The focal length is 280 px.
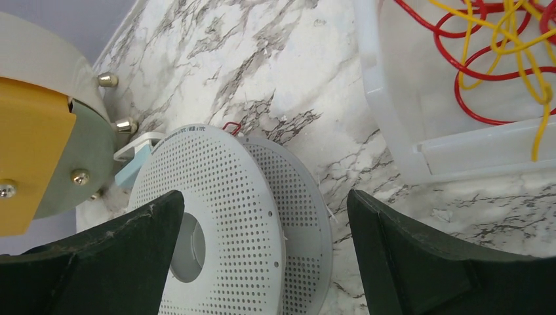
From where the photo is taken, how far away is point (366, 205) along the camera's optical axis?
0.12 meters

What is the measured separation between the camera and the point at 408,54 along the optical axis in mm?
197

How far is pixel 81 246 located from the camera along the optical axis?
0.247ft

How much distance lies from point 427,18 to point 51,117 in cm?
36.7

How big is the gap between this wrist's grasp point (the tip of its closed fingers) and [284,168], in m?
0.10

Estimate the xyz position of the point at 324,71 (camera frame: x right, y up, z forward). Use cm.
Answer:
(3.7, 7.5, 23.9)

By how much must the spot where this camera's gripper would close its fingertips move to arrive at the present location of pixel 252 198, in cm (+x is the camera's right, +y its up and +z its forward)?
(-1.1, -0.6, 3.6)

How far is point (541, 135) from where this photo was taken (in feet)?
0.39

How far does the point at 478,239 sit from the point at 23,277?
200 mm

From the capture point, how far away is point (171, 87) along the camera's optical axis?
382 mm

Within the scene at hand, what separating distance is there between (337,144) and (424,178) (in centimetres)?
8.1

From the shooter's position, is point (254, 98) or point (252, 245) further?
point (254, 98)

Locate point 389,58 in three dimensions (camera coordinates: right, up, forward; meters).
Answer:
(0.052, 0.048, 0.134)

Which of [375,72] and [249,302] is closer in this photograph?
[375,72]

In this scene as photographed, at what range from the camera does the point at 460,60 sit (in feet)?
0.56

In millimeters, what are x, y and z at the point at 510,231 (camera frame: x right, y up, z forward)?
(128, -40, 156)

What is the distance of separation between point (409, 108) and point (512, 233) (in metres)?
0.09

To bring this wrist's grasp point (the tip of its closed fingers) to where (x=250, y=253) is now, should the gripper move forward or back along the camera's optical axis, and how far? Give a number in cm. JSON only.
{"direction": "forward", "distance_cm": 3.2}

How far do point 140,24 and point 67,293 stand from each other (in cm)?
50.4

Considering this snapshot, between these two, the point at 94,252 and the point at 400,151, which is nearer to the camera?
the point at 94,252

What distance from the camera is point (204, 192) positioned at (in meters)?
0.21

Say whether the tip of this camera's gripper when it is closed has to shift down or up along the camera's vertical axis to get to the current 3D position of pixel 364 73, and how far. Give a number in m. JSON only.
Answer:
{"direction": "up", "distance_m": 0.060}

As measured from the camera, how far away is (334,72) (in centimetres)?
23.3

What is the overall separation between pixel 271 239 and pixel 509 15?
178mm

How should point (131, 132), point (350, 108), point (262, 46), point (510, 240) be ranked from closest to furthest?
point (510, 240) < point (350, 108) < point (262, 46) < point (131, 132)

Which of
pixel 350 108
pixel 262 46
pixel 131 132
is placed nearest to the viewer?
pixel 350 108

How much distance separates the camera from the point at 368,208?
0.12 m
